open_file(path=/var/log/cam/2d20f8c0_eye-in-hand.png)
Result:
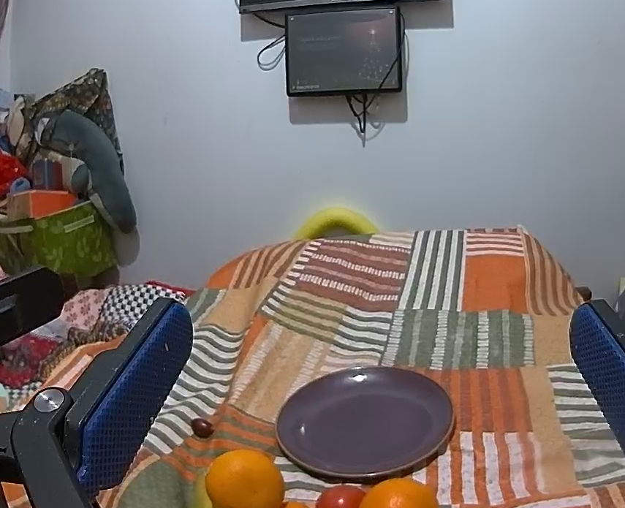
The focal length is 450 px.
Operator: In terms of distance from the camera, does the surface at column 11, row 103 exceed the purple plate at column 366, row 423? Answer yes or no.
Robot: yes
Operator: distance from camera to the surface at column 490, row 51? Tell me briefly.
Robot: About 4.3ft from the camera.
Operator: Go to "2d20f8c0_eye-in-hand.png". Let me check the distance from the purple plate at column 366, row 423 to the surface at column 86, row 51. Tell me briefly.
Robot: Around 6.2ft.
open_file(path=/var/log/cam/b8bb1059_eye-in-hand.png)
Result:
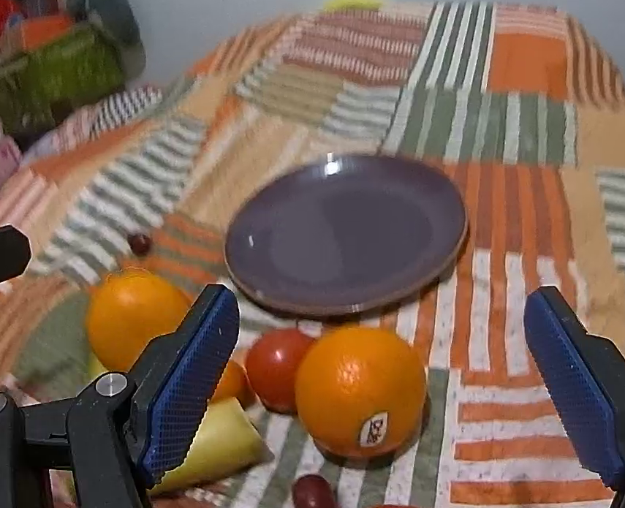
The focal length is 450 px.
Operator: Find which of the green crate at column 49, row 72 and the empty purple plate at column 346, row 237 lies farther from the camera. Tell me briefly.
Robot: The green crate.
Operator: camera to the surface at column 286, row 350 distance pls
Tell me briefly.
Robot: Close to 0.8ft.
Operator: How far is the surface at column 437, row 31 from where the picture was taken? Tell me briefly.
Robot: The camera is 2.0ft from the surface at column 437, row 31.
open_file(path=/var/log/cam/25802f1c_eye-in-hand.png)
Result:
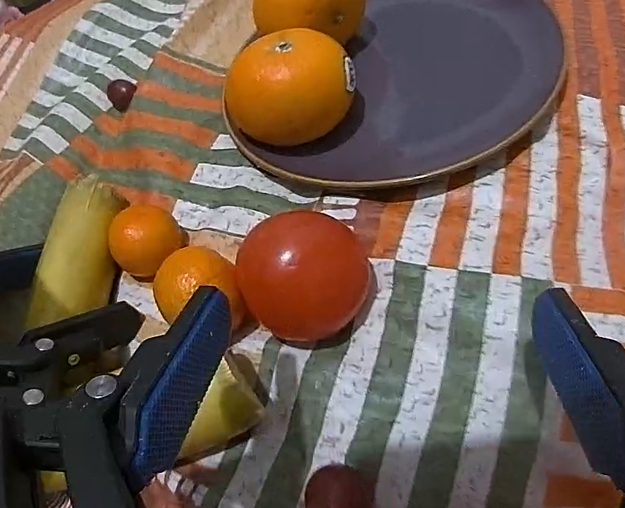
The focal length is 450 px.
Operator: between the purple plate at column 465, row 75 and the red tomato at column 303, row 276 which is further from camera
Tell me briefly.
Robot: That's the purple plate.
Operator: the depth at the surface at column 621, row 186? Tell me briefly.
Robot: The camera is 0.5ft from the surface at column 621, row 186.
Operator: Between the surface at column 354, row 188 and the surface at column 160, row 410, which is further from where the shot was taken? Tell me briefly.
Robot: Probably the surface at column 354, row 188.
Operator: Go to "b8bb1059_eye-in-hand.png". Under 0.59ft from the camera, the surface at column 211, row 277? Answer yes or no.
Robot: no
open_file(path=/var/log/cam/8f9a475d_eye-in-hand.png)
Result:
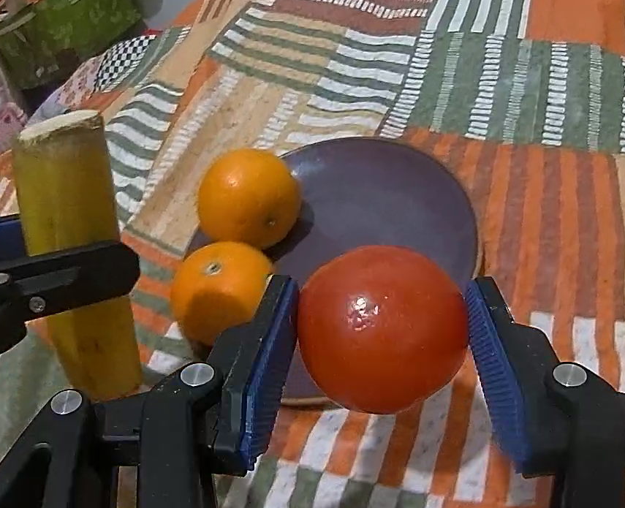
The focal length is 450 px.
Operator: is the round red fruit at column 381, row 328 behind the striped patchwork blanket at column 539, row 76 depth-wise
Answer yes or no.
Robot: no
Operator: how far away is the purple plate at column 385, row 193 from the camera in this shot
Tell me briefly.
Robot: I'd say 1.0ft.
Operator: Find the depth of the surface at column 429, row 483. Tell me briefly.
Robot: I'd estimate 0.6ft.
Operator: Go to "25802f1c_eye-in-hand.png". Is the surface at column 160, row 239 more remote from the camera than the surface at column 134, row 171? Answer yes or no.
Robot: no
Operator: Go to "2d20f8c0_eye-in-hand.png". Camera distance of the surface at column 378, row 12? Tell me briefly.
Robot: The surface at column 378, row 12 sits about 4.2ft away.
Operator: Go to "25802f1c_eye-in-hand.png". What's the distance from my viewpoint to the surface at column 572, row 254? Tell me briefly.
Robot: About 0.5ft.
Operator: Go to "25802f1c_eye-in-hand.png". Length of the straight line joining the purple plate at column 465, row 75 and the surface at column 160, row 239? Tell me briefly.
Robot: Around 0.5ft, point to point.
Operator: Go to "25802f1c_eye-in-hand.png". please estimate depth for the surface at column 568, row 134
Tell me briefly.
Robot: That's 0.6ft.
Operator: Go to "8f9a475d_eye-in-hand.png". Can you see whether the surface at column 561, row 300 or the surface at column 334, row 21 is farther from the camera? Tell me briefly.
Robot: The surface at column 334, row 21 is more distant.
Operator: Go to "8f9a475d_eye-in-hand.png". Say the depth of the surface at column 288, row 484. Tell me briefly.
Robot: It's roughly 0.6ft from the lens.
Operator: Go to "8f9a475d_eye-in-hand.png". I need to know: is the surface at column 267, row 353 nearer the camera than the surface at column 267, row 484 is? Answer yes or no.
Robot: yes
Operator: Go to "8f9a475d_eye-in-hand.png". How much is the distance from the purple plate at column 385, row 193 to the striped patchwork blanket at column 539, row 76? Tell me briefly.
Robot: That's roughly 0.6ft.
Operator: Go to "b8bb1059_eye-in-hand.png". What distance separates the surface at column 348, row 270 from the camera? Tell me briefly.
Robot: Close to 1.1ft.
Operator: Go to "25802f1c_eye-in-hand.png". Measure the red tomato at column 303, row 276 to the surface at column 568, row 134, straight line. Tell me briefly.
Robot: Straight line: 0.4ft.
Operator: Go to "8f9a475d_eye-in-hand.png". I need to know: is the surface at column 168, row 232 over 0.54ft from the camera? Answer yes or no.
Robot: yes
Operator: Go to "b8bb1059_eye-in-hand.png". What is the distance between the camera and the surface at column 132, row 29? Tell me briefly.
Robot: About 4.8ft.
